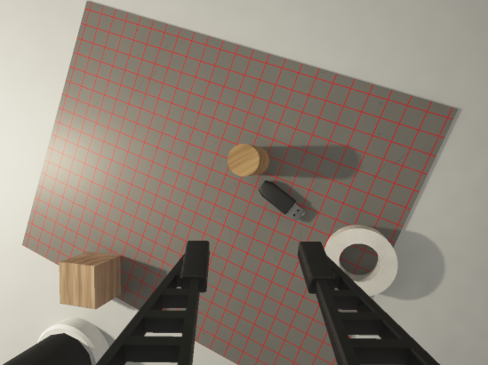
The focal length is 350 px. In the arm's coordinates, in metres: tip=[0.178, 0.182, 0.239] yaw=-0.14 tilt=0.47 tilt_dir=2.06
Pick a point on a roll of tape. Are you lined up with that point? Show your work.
Roll of tape: pixel (379, 243)
Spot straight below the gripper: (299, 200)
Offset right in the image ≈ 0.065 m
Offset up in the image ≈ -0.031 m
Image right, in the arm's axes = (cos(yaw), sin(yaw)) = (cos(-0.14), sin(-0.14)) = (0.990, -0.140)
Image up, in the arm's axes = (-sin(yaw), cos(yaw)) = (0.140, 0.990)
Move = offset right · image right + offset up · image up = 0.065 · (0.990, -0.140) + (-0.031) · (0.140, 0.990) = (0.060, -0.040) m
Target = tip + move = (0.178, 0.182) + (0.060, -0.040) = (0.238, 0.142) m
Length of the move = √(0.060² + (-0.040)²) = 0.072 m
Lined up (within 0.02 m)? 0.072 ≥ 0.02, so no
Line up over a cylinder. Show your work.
Cylinder: pixel (248, 160)
Spot straight below the gripper: (299, 200)
Offset right in the image ≈ -0.037 m
Offset up in the image ≈ 0.035 m
Image right, in the arm's axes = (cos(yaw), sin(yaw)) = (cos(-0.14), sin(-0.14)) = (0.990, -0.140)
Image up, in the arm's axes = (-sin(yaw), cos(yaw)) = (0.140, 0.990)
Move = offset right · image right + offset up · image up = -0.037 · (0.990, -0.140) + 0.035 · (0.140, 0.990) = (-0.032, 0.040) m
Target = tip + move = (0.178, 0.182) + (-0.032, 0.040) = (0.146, 0.222) m
Length of the move = √((-0.032)² + 0.040²) = 0.051 m
Lined up to begin with (within 0.02 m)? 0.051 ≥ 0.02, so no
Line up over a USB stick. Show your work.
USB stick: pixel (281, 200)
Spot straight below the gripper: (299, 200)
Offset right in the image ≈ -0.015 m
Offset up in the image ≈ 0.001 m
Image right, in the arm's axes = (cos(yaw), sin(yaw)) = (cos(-0.14), sin(-0.14)) = (0.990, -0.140)
Image up, in the arm's axes = (-sin(yaw), cos(yaw)) = (0.140, 0.990)
Move = offset right · image right + offset up · image up = -0.015 · (0.990, -0.140) + 0.001 · (0.140, 0.990) = (-0.015, 0.003) m
Target = tip + move = (0.178, 0.182) + (-0.015, 0.003) = (0.163, 0.185) m
Length of the move = √((-0.015)² + 0.003²) = 0.015 m
Lined up to begin with (within 0.02 m)? 0.015 < 0.02, so yes
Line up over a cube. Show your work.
Cube: pixel (90, 280)
Spot straight below the gripper: (299, 200)
Offset right in the image ≈ -0.195 m
Offset up in the image ≈ -0.080 m
Image right, in the arm's axes = (cos(yaw), sin(yaw)) = (cos(-0.14), sin(-0.14)) = (0.990, -0.140)
Image up, in the arm's axes = (-sin(yaw), cos(yaw)) = (0.140, 0.990)
Move = offset right · image right + offset up · image up = -0.195 · (0.990, -0.140) + (-0.080) · (0.140, 0.990) = (-0.204, -0.052) m
Target = tip + move = (0.178, 0.182) + (-0.204, -0.052) = (-0.026, 0.130) m
Length of the move = √((-0.204)² + (-0.052)²) = 0.211 m
Lined up to begin with (within 0.02 m)? 0.211 ≥ 0.02, so no
